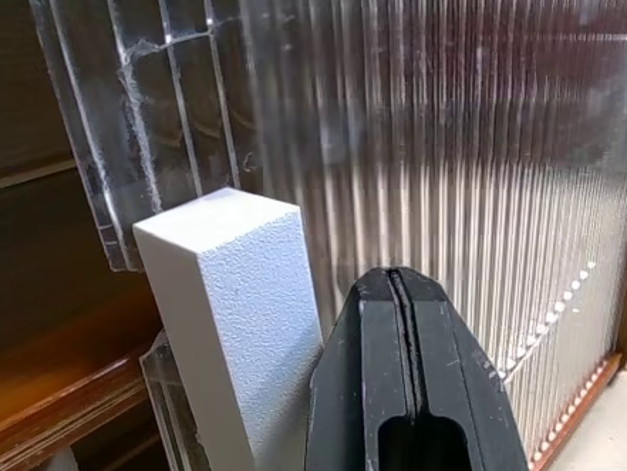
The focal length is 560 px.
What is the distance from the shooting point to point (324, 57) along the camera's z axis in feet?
0.339

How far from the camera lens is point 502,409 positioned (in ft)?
0.227

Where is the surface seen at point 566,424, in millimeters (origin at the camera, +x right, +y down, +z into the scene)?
(119, 89, 251)

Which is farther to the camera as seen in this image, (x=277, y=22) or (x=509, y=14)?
(x=509, y=14)

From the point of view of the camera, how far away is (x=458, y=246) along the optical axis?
0.147 metres

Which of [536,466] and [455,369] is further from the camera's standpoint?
[536,466]

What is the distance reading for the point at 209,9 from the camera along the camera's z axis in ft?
0.290

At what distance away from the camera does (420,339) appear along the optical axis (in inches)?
3.20

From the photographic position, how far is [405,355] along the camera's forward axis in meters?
0.079

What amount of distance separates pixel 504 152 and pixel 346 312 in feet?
0.274

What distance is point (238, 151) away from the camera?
0.097 m

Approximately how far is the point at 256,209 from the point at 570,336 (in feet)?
0.624

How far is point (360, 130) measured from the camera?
0.113m

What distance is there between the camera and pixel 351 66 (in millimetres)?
107

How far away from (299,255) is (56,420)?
6.8 cm

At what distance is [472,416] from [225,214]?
0.047 m

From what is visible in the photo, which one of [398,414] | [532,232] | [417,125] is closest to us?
[398,414]

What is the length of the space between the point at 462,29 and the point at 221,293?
87mm

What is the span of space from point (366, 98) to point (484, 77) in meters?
0.043

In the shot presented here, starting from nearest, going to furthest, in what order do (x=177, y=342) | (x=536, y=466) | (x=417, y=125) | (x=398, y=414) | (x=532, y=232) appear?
(x=398, y=414) < (x=177, y=342) < (x=417, y=125) < (x=532, y=232) < (x=536, y=466)

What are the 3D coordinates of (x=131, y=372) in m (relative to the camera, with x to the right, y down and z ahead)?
(-0.039, 0.030, 0.122)

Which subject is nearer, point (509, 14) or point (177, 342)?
point (177, 342)

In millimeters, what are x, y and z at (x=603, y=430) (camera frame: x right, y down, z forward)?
(141, 95, 258)
